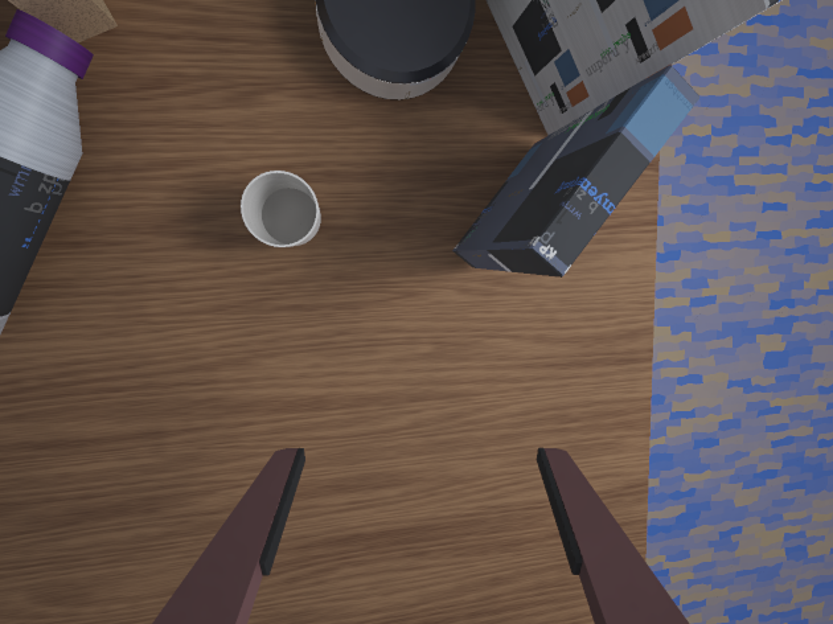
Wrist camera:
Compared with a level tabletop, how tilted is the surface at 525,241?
90 deg
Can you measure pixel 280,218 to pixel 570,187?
17.0 cm
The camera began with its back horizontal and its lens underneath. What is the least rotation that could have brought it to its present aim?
12 deg
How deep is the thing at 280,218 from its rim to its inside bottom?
4.4 cm
